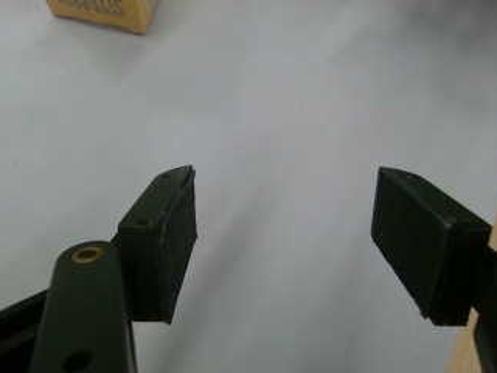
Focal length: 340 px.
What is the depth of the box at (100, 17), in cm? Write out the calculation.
Real size ≈ 5.1 cm
Opposite edges: (58, 17), (151, 17)
Size in the image = 151 − 58 = 93 px
Depth = focal length × real size ÷ size in the image = 340 × 5.1 ÷ 93 = 18.6 cm
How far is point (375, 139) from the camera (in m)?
0.19
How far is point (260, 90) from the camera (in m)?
0.19
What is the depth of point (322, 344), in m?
0.15
